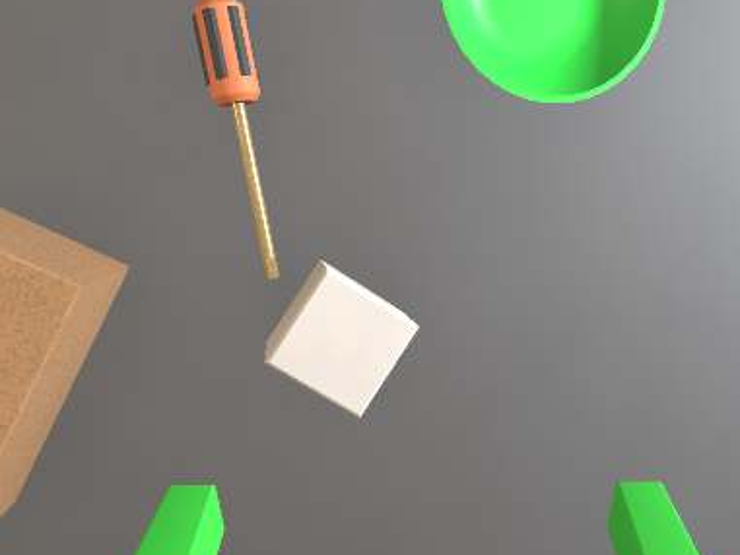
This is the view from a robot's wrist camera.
Depth comparison of the cube at 338,340 and the spot at pixel 560,554: the farther is the spot at pixel 560,554.
The picture puts the bowl at 554,4 at a depth of 350 mm.
The vector from the spot at pixel 342,521 to the spot at pixel 560,554 has a length of 126 mm.
Along the viewing axis, the spot at pixel 342,521 lies beyond the screwdriver at 235,92 by 50 mm.
The bowl at 554,4 and the cube at 338,340 are 200 mm apart.
Relative to the camera, the spot at pixel 105,55 sits at a depth of 331 mm.
The spot at pixel 437,96 sits 351 mm from the camera.
